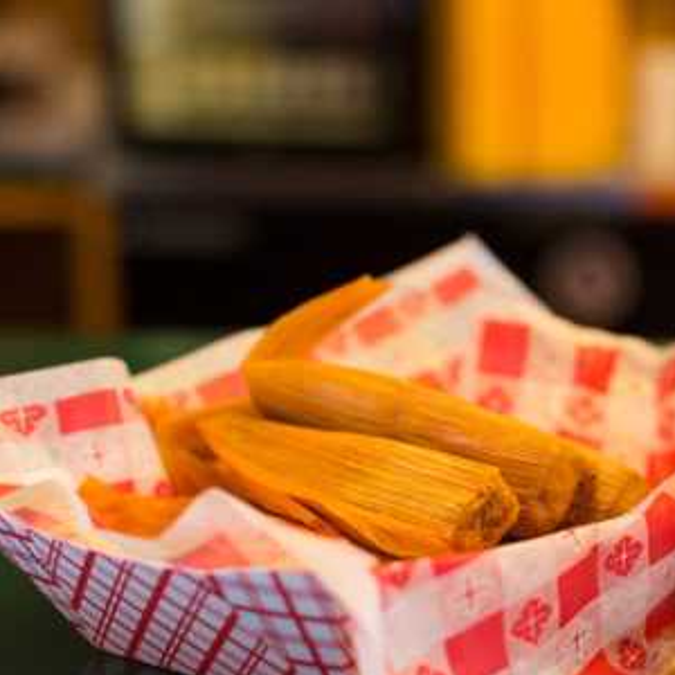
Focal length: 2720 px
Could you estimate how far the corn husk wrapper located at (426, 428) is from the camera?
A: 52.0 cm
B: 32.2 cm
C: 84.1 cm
C
